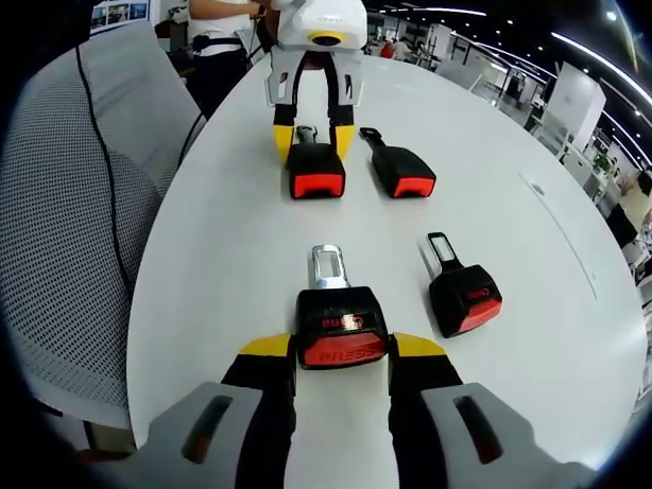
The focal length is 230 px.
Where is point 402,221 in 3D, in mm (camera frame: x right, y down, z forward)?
(73, -22, 206)

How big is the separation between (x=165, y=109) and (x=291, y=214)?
0.288m

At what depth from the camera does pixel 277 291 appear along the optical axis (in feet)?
0.506

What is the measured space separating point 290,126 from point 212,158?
119 millimetres

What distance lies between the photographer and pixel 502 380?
0.113 m

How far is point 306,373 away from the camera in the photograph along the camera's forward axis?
12.1 centimetres

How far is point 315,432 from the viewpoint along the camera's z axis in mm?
98

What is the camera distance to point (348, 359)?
0.110 metres

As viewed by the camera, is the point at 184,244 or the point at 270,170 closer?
the point at 184,244

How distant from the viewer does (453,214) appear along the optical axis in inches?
8.71

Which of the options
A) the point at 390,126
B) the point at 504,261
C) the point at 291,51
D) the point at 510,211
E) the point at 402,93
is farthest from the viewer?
the point at 402,93

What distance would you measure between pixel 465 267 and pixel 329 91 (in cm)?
22.0

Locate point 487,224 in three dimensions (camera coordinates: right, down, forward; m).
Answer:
(0.193, -0.024, 0.219)

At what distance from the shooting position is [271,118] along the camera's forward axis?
33.3cm

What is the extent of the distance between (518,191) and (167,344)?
51.5cm

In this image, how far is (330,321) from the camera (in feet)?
0.376

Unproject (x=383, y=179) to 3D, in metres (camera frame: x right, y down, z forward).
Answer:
(0.060, -0.068, 0.225)

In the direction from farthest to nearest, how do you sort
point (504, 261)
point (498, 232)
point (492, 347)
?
point (498, 232), point (504, 261), point (492, 347)

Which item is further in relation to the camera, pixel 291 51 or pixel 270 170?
pixel 270 170

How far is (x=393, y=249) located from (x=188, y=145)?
0.330 meters

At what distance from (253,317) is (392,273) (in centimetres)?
10.8

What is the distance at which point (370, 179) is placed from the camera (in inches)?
9.47

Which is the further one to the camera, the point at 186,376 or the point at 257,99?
the point at 257,99
